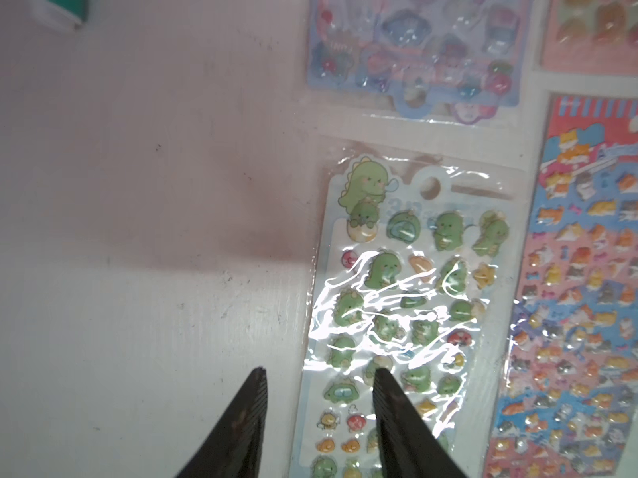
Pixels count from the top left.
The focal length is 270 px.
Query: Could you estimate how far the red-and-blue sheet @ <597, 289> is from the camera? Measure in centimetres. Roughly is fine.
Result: Approximately 15 cm
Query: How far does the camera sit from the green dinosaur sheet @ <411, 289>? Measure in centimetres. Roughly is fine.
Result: Approximately 14 cm
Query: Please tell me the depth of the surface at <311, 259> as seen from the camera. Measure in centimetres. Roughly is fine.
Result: Approximately 13 cm
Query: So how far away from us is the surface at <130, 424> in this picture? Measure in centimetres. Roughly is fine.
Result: Approximately 15 cm
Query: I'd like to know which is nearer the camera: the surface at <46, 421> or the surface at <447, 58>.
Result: The surface at <447, 58>
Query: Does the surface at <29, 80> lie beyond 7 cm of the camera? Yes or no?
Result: Yes
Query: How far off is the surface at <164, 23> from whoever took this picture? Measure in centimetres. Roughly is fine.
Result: Approximately 10 cm
